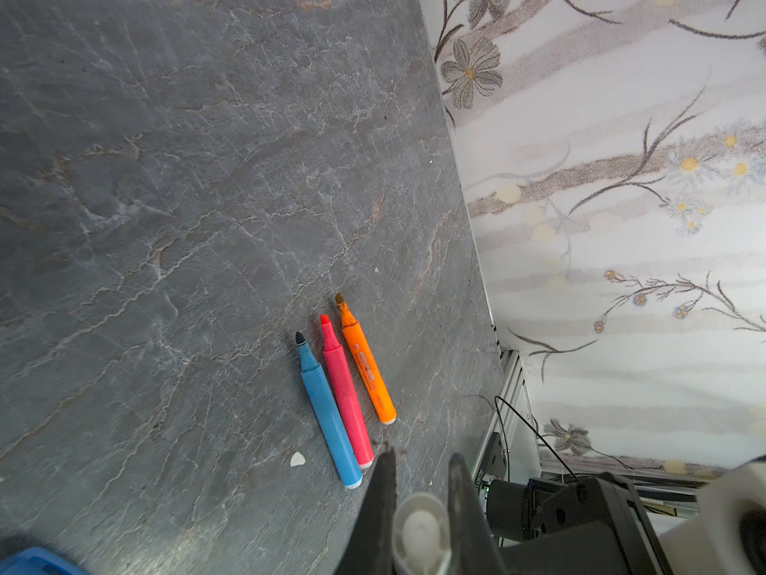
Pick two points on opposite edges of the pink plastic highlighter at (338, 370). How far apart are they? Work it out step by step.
Actual span ≈ 11.8 cm
Opposite edges: (322, 314), (366, 468)
Span in pixels = √((366 − 322)² + (468 − 314)²) = 160 px
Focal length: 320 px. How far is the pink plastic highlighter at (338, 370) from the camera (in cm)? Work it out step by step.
Distance from the camera = focal length × actual span / span in pixels = 320 × 11.8 / 160 = 23.6 cm
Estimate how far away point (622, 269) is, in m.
0.559
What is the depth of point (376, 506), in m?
0.070
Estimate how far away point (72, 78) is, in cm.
14.2
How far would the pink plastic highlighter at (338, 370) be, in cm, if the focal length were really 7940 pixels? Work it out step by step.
Distance from the camera = focal length × actual span / span in pixels = 7940 × 11.8 / 160 = 585.6 cm
